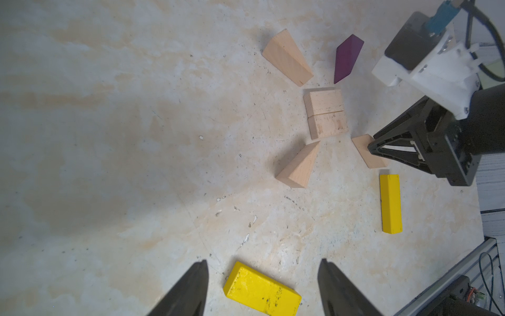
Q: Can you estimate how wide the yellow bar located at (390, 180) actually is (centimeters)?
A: 3.0 cm
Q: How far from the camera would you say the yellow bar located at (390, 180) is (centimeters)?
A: 28.6 cm
